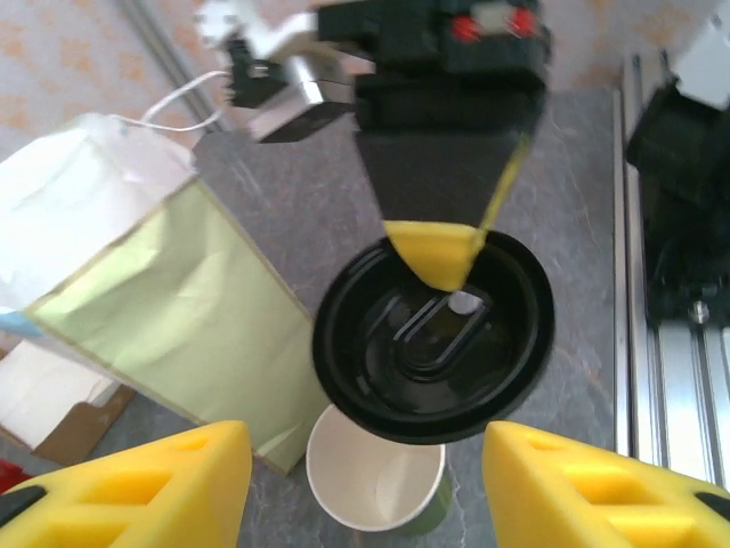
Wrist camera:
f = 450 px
relative position of the cup wrt fingertips in gripper coords
Roughly is fine. Write numbers in words. right: one centimetre, down: twenty-four centimetres and forward: eighteen centimetres
